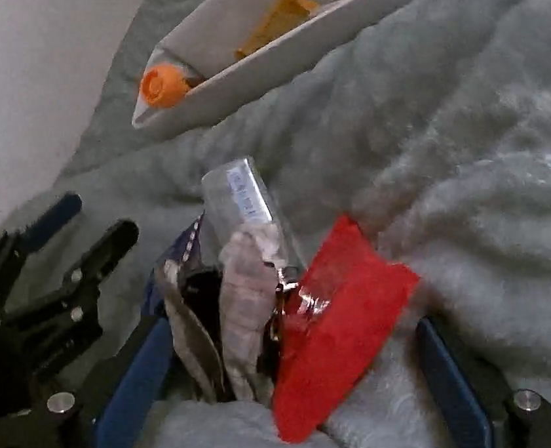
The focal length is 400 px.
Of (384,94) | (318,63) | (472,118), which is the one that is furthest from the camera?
(318,63)

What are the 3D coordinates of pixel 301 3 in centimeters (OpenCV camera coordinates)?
(1.9, -17.9, 29.0)

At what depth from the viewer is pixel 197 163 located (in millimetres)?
259

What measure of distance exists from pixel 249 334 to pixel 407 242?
0.066 meters

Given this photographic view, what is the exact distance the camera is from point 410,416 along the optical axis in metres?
0.090

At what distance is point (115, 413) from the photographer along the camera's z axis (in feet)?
0.243

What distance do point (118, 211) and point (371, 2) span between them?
0.214 meters

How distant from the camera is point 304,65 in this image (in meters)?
0.227

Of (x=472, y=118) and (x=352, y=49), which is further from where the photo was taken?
(x=352, y=49)

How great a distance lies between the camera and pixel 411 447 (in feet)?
0.273

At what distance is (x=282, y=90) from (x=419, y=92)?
99mm

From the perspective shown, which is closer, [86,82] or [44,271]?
[44,271]

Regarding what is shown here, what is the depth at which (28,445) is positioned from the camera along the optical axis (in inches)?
2.25

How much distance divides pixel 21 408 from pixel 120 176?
18.8 cm

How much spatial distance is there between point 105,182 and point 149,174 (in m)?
0.052

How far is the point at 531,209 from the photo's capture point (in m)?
0.083

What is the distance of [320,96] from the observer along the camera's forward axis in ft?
0.671

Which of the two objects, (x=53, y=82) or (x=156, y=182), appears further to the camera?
(x=53, y=82)

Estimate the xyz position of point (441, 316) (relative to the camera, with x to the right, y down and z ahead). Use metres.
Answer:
(0.044, 0.025, 0.098)

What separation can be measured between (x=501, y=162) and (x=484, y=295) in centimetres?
3.8

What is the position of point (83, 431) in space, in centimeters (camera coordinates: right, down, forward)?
(-3.9, 4.2, 6.5)

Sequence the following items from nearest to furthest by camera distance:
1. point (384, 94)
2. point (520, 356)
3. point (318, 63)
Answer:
point (520, 356) → point (384, 94) → point (318, 63)

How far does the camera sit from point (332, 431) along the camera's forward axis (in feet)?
0.334
